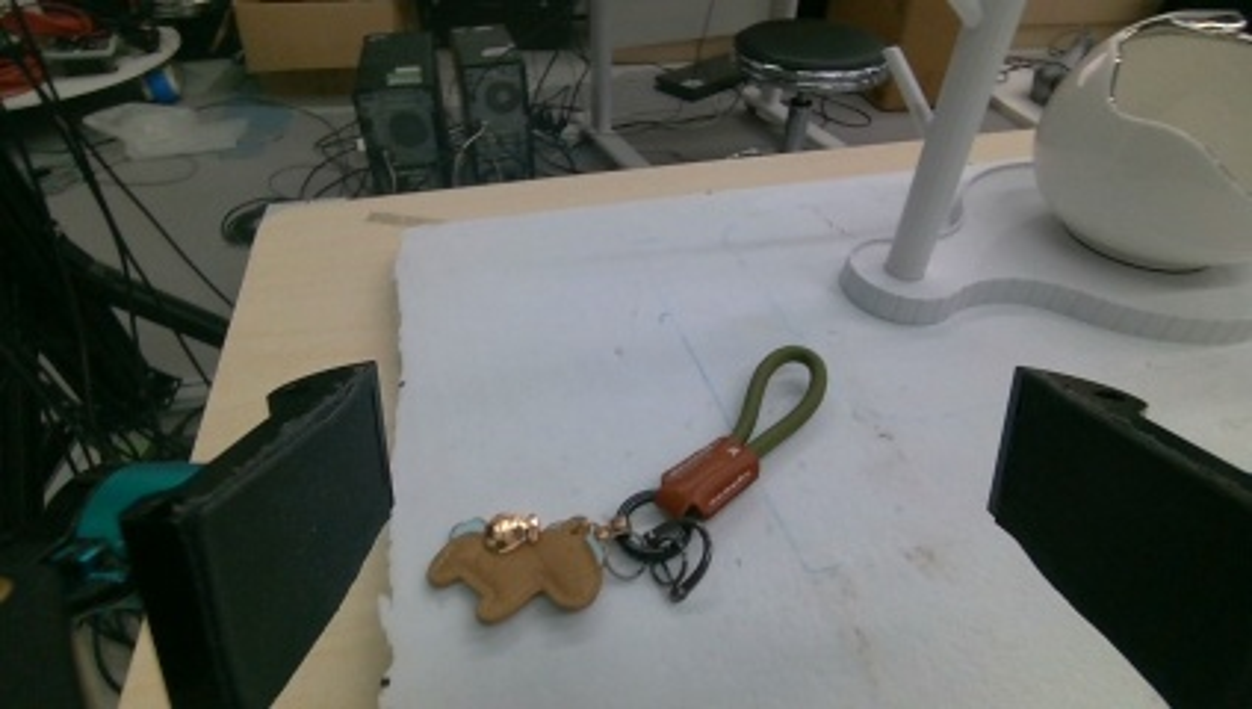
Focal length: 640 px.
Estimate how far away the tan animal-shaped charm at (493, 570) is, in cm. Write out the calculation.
True size ≈ 5.7 cm
Opposite edges: (429, 570), (600, 570)
Size in the image = 600 − 429 = 171 px
Distance from the camera = focal length × true size ÷ size in the image = 640 × 5.7 ÷ 171 = 21.3 cm
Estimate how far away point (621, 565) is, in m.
0.218
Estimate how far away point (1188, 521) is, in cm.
6.5
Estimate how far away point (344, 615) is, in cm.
21.2
